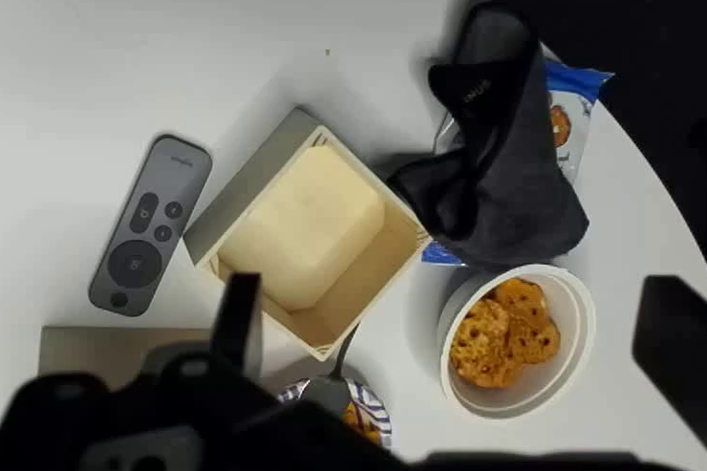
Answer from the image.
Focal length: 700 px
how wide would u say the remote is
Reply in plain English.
Edge to edge, the remote spans 4.6 centimeters.

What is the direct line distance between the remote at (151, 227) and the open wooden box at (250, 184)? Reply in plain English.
The distance separating the remote and the open wooden box is roughly 8.3 centimeters.

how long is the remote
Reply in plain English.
The true length of the remote, not its pixel size, is 14.4 centimeters.

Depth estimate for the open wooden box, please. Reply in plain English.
The photo places the open wooden box at a depth of 50.7 centimeters.

